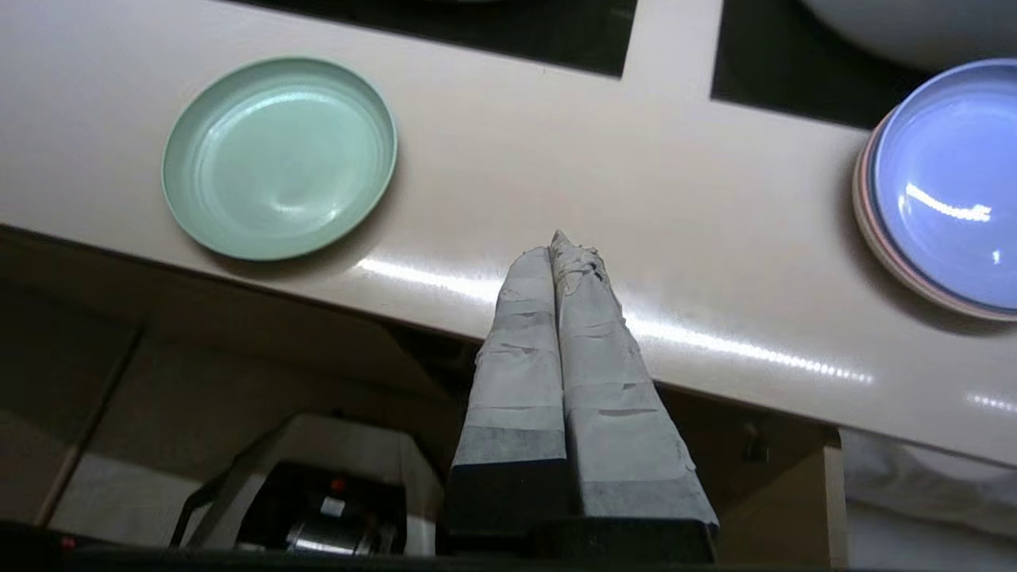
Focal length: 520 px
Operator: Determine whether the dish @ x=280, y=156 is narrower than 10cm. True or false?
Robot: false
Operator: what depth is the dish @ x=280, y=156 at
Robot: 43.8cm
